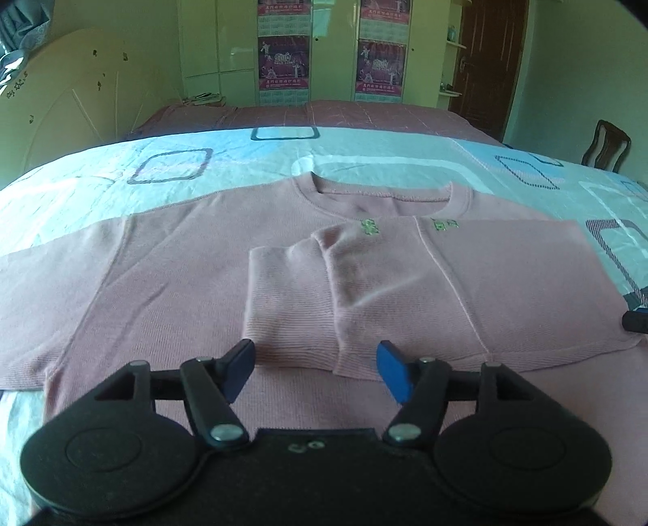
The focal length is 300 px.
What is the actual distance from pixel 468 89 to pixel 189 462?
3.39m

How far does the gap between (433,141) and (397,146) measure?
92mm

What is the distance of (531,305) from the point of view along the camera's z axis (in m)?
0.20

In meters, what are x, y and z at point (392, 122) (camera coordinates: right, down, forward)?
(0.365, -0.742, 1.304)

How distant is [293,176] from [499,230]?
9.18 inches

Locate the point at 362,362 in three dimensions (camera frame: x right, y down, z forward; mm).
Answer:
(25, 48, 159)

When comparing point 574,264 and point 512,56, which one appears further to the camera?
point 512,56

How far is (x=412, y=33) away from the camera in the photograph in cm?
168.8

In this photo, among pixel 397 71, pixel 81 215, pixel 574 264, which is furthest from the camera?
pixel 397 71

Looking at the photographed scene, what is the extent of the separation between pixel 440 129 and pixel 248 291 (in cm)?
147.1

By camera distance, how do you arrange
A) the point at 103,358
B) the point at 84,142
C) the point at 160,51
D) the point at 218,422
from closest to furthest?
the point at 218,422 < the point at 103,358 < the point at 84,142 < the point at 160,51

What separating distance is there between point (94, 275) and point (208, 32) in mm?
2347

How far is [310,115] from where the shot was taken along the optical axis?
140.9 centimetres

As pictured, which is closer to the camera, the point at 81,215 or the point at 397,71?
the point at 81,215

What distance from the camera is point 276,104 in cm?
206.8

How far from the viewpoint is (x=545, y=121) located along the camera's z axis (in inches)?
82.51

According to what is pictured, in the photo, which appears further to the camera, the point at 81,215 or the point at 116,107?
the point at 116,107

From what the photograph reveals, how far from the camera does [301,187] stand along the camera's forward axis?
29.7 cm

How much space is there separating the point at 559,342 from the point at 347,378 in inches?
6.52

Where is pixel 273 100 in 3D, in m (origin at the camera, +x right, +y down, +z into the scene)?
(-0.338, -1.353, 2.047)

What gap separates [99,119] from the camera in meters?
0.89

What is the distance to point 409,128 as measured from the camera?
125.4 centimetres

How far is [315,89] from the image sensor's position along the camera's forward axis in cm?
201.0
